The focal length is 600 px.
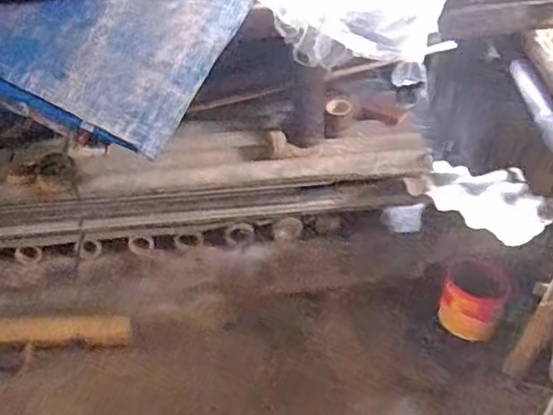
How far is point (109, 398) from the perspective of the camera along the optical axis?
5.076ft

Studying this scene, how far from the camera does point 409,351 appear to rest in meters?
1.692

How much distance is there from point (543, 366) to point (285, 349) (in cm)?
61.0

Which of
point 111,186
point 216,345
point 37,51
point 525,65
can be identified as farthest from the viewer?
point 525,65

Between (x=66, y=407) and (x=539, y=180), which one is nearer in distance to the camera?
(x=66, y=407)

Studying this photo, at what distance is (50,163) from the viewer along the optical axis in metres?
1.404

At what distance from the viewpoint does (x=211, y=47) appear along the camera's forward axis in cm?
125.6

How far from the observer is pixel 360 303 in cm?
171.3

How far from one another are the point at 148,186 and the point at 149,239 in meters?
0.143

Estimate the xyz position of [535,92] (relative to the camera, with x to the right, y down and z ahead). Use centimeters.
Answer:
(78.0, -36.1, 192.1)

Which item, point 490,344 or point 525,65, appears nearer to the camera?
point 490,344

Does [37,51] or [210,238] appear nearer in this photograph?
[37,51]

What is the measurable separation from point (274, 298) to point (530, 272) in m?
0.641

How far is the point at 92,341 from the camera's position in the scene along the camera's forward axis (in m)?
1.609

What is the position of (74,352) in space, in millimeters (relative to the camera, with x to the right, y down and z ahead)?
(-544, 386, 1597)

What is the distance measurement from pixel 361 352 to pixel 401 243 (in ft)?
1.018

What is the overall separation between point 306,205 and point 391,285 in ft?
1.078

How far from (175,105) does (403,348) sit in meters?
0.917

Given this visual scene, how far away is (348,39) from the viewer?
50.83 inches

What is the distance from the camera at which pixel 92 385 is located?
156.0 centimetres

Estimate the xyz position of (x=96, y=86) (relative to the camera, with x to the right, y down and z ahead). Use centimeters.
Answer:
(-36.9, -24.6, 116.5)

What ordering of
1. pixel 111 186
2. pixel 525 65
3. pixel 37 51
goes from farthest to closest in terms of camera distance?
pixel 525 65
pixel 111 186
pixel 37 51

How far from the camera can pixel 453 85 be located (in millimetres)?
2834
